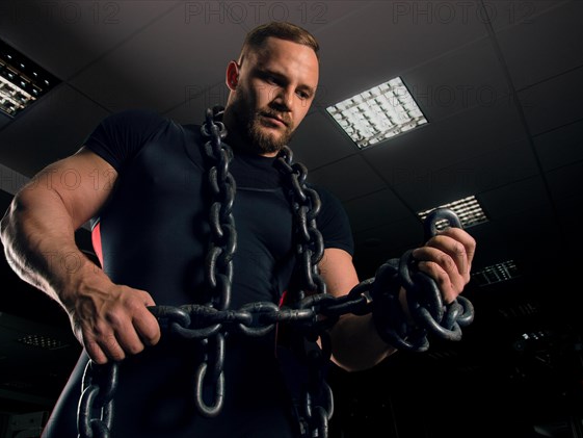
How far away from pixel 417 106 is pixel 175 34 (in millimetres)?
1721

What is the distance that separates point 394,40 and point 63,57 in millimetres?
1982

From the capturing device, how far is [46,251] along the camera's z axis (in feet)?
2.28

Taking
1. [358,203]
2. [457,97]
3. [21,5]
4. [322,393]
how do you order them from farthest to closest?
1. [358,203]
2. [457,97]
3. [21,5]
4. [322,393]

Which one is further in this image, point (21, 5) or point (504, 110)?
point (504, 110)

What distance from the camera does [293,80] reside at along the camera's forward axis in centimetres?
114

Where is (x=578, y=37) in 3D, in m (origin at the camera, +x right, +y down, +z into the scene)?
(1.73, -1.09, 2.84)

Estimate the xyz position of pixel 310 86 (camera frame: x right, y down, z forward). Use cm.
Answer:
(5, -33, 117)

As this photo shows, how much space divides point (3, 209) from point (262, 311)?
156 inches

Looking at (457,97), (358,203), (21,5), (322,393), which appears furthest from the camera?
(358,203)

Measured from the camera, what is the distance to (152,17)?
2.57 meters

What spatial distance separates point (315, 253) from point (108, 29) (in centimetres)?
234

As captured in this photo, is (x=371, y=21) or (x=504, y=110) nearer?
(x=371, y=21)

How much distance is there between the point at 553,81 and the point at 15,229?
341cm

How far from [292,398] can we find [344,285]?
354 mm

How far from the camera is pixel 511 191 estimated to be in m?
4.43

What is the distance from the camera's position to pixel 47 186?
82 cm

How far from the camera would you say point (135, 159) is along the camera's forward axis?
920 millimetres

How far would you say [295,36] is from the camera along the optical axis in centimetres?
122

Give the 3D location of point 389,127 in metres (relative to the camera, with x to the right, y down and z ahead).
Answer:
(0.75, -0.70, 3.58)

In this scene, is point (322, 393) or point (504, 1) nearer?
point (322, 393)

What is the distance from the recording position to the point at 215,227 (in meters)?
0.82

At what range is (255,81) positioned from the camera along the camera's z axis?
115 centimetres
